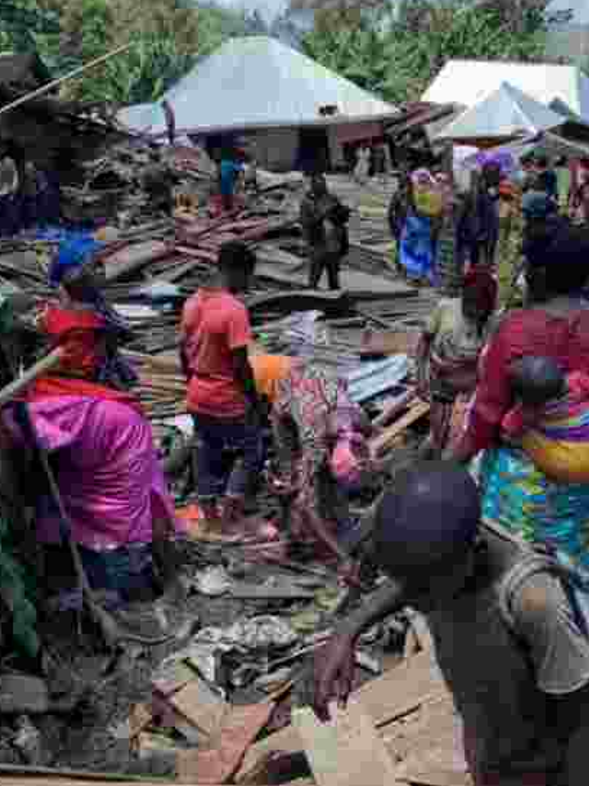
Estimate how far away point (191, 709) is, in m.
3.81
